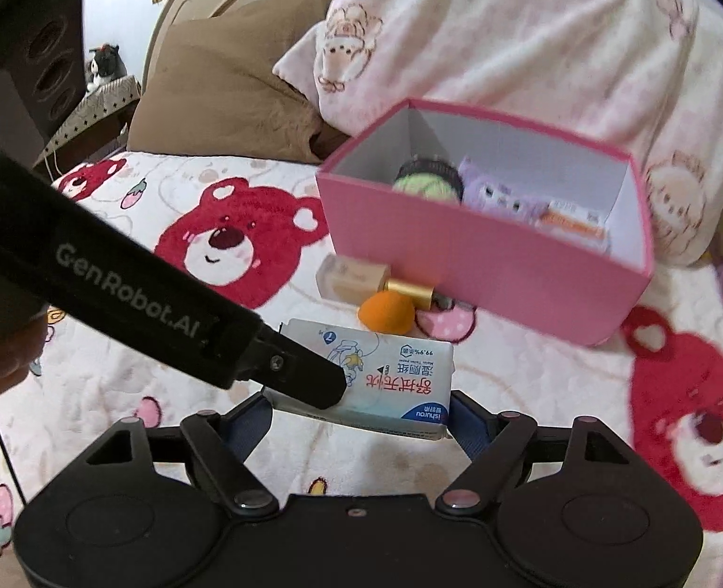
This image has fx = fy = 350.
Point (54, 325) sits 309 millimeters from the camera.
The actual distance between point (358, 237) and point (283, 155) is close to 250 millimeters.
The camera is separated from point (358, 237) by 302 millimeters.
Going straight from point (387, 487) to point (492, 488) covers 172 millimeters.
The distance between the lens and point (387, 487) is 206 millimeters.
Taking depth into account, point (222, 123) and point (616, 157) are 547 millimeters apart.
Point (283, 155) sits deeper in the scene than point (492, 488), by 413 millimeters.
